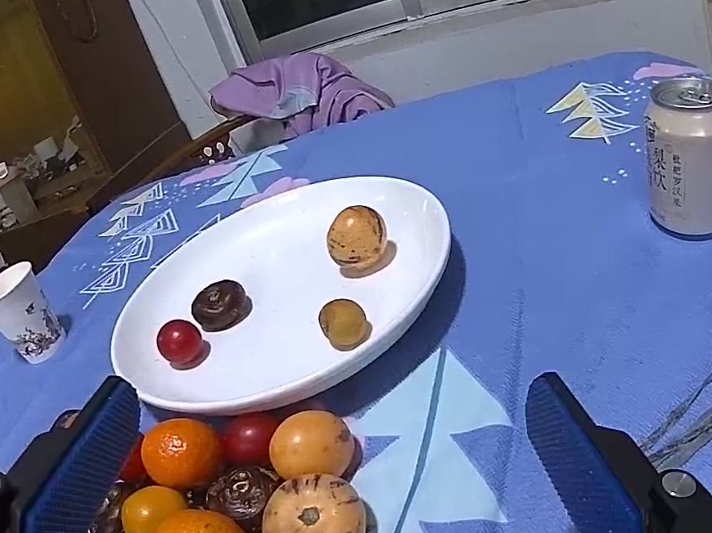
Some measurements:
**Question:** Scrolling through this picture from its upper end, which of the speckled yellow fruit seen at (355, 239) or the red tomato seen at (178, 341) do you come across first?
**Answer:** the speckled yellow fruit

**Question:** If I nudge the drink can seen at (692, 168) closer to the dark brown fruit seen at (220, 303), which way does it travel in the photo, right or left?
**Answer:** left

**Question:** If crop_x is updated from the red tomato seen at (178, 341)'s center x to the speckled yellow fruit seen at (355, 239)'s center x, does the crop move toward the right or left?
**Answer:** right

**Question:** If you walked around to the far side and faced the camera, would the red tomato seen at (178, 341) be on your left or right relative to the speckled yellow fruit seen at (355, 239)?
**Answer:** right

